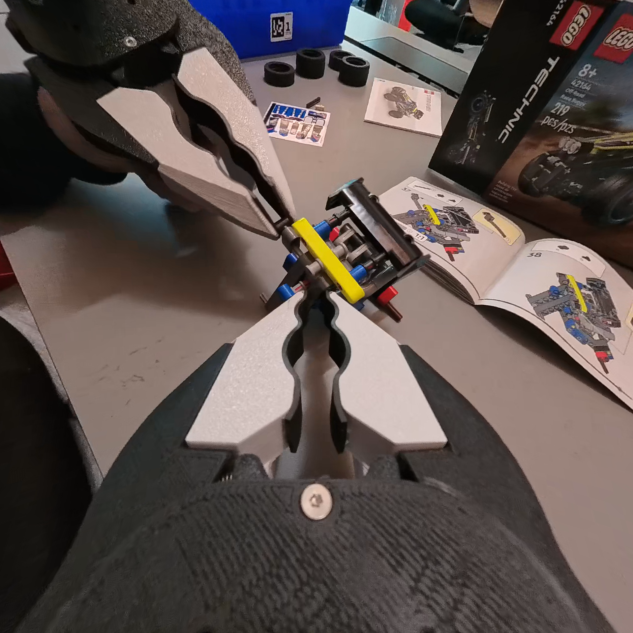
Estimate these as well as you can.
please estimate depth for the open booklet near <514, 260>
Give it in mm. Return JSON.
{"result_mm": 236}

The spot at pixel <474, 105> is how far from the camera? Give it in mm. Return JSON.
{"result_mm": 243}

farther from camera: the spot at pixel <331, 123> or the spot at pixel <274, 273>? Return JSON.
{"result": "spot at pixel <331, 123>"}

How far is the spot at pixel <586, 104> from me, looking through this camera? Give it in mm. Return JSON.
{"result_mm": 200}

